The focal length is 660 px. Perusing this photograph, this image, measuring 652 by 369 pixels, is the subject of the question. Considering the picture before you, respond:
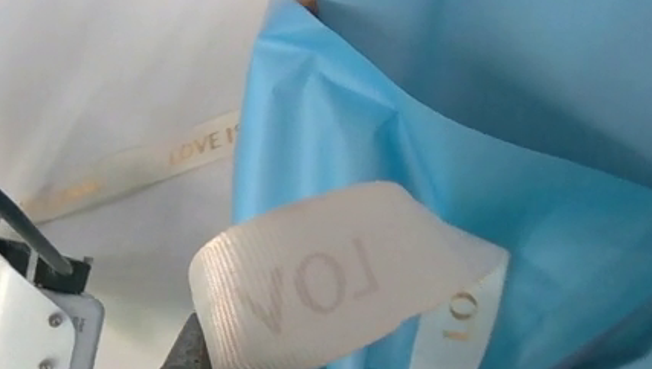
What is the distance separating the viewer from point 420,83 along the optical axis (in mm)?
239

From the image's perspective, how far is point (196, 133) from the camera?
377mm

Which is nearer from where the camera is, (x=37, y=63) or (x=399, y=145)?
(x=399, y=145)

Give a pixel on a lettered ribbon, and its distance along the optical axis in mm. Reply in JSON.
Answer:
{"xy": [333, 281], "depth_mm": 114}

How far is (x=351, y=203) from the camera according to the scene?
121mm

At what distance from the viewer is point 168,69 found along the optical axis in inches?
15.87

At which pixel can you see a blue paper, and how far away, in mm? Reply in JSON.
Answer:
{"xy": [547, 144], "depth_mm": 226}

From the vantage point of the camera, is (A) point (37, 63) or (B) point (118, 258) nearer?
(B) point (118, 258)

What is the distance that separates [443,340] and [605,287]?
51mm

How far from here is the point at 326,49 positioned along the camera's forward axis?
0.713ft

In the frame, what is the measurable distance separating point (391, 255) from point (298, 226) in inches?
0.72

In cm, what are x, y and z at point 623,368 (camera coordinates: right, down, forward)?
(9.4, 5.9, 22.2)

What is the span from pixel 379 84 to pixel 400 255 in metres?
0.105

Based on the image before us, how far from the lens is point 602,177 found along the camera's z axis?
0.211m

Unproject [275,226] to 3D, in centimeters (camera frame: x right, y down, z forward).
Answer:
(-0.9, 0.7, 11.4)

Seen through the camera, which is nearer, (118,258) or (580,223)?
(580,223)

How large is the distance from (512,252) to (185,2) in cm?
27.9

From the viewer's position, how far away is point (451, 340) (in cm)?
22.4

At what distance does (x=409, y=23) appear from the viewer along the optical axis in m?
0.240
